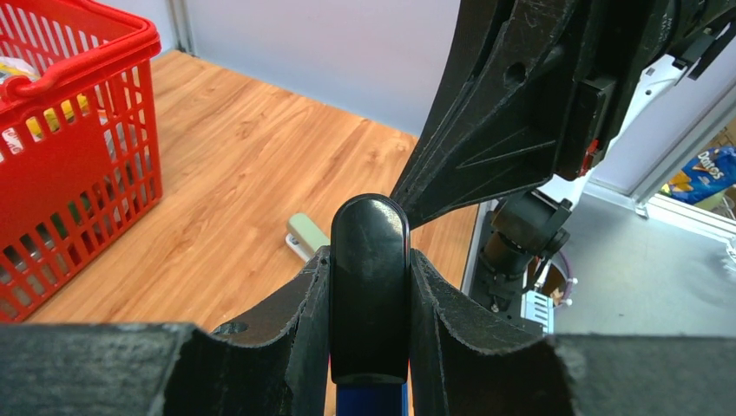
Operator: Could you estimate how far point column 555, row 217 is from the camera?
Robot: About 17 inches
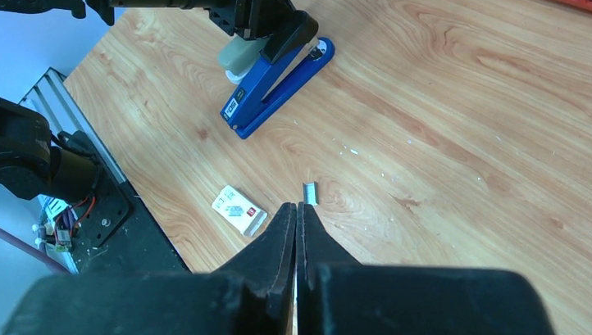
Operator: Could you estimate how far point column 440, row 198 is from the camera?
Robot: About 12 inches
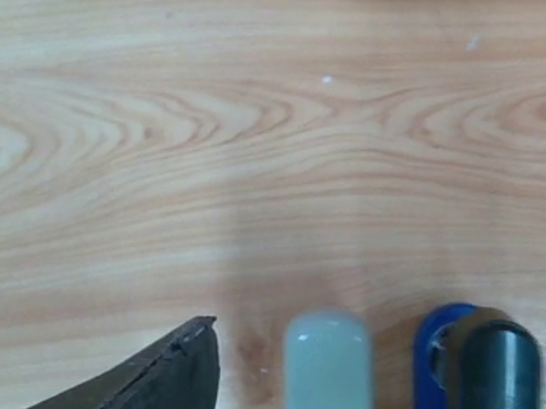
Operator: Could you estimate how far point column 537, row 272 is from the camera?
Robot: About 10 inches
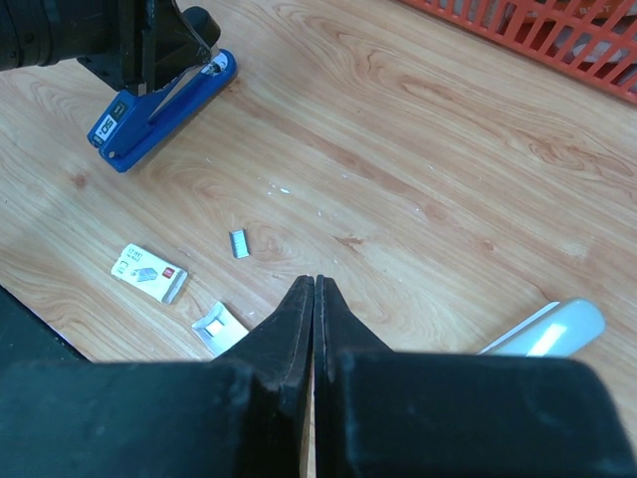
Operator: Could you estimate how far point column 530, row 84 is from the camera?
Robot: About 15 inches
